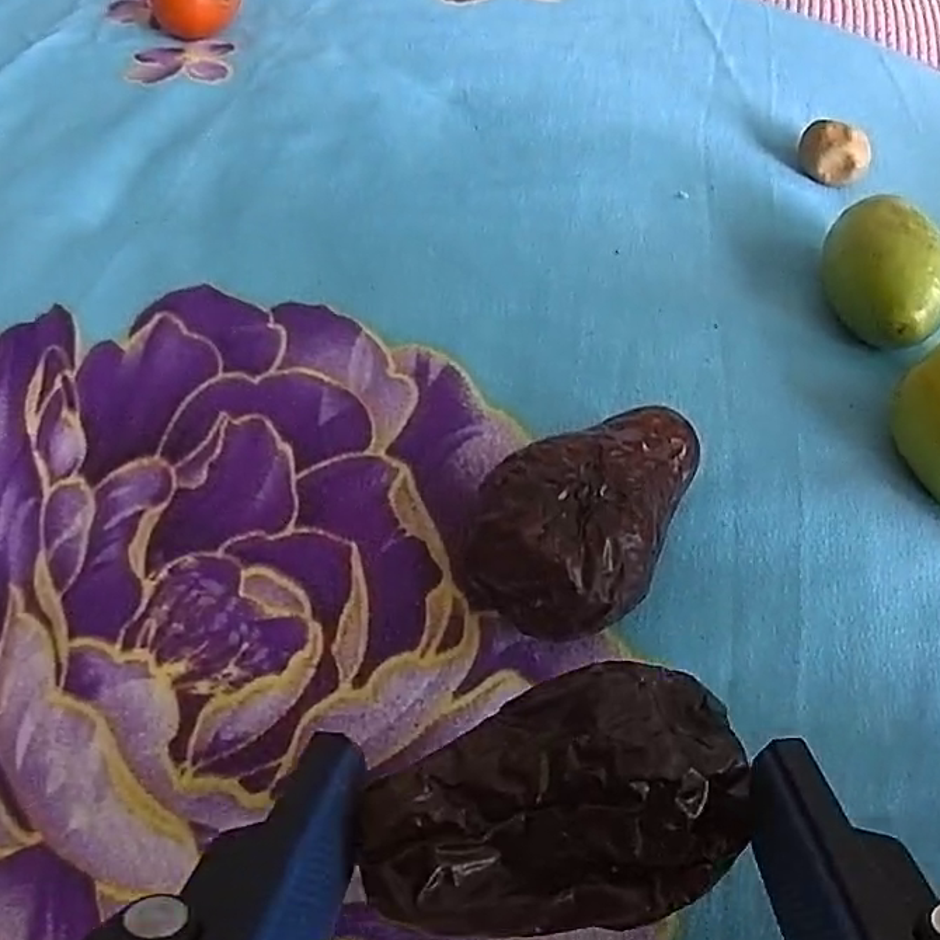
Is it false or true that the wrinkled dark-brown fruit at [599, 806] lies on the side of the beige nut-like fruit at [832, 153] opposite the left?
false
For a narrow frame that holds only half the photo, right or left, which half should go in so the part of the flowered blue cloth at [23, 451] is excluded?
right
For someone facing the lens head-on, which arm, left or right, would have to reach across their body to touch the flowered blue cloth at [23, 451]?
left
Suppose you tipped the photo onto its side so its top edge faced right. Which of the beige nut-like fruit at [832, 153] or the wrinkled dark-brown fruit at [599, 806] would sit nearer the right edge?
the beige nut-like fruit
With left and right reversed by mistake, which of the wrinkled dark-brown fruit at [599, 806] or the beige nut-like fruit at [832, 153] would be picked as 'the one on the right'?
the wrinkled dark-brown fruit
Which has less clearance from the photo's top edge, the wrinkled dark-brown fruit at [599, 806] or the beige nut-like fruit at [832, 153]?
the beige nut-like fruit
